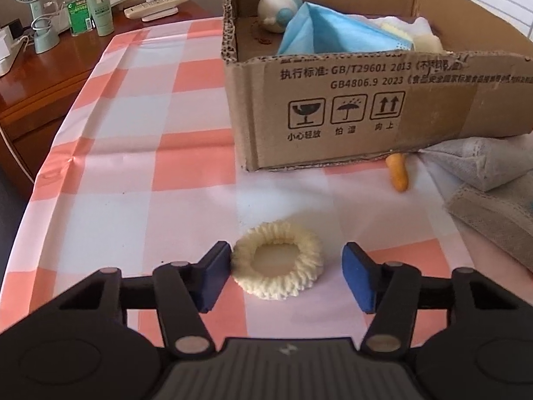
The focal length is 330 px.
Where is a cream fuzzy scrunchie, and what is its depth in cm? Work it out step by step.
Location: (278, 287)
Endpoints: (271, 222), (281, 299)
Span in the image = sqrt((281 - 271)^2 + (299 - 222)^2) = 78 px
Physical span: about 3.6 cm
Depth = focal length * physical span / span in the image = 330 * 3.6 / 78 = 15.2 cm
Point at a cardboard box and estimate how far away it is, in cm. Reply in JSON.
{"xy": [314, 110], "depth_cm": 17.0}
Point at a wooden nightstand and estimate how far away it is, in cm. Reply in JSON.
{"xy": [33, 98], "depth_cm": 37.1}
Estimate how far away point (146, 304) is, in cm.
8.3
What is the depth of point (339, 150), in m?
0.196
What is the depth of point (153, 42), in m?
0.333
